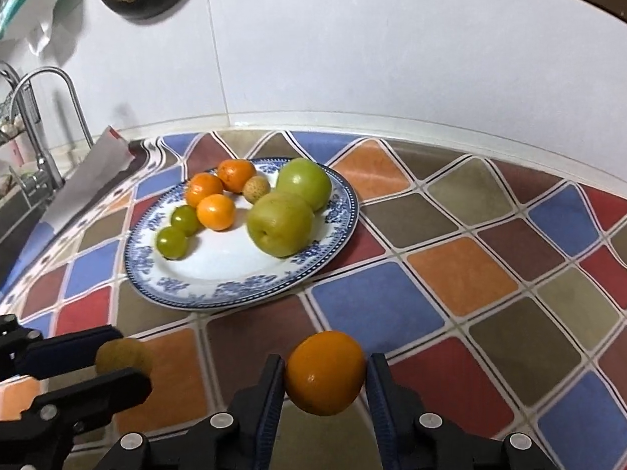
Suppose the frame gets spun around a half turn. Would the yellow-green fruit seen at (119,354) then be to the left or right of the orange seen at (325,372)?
right

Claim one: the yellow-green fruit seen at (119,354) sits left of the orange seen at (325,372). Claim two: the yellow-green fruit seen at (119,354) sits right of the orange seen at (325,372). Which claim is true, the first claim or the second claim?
the first claim

